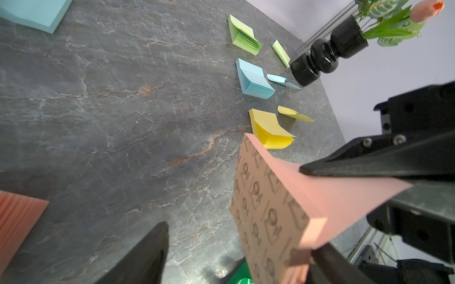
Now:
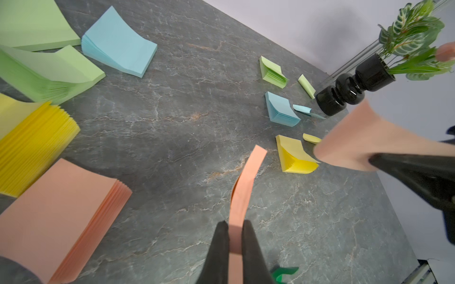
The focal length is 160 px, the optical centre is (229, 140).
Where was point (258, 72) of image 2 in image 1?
[227, 35]
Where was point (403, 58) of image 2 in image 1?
[377, 21]
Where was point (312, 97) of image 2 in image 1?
[286, 66]
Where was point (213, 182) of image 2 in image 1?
[175, 170]
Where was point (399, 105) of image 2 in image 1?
[368, 73]
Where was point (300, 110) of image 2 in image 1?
[275, 80]
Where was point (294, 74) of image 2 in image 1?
[268, 39]
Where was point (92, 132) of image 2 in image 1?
out of view
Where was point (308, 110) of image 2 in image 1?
[283, 80]
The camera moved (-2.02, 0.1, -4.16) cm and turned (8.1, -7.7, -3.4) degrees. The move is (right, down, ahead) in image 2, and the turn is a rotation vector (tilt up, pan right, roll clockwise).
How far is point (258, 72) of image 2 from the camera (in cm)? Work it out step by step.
Same point in image 1: (227, 35)
Lens distortion: small, but non-square pixels can throw off triangulation
Estimated depth ~ 44.0 cm
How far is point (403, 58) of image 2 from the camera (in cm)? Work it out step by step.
Same point in image 1: (377, 21)
Lens distortion: small, but non-square pixels can throw off triangulation
Estimated depth ~ 43.1 cm
